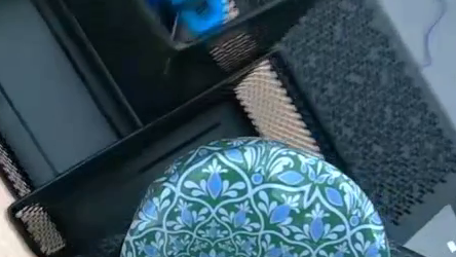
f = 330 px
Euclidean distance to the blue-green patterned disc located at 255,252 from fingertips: 39 millimeters
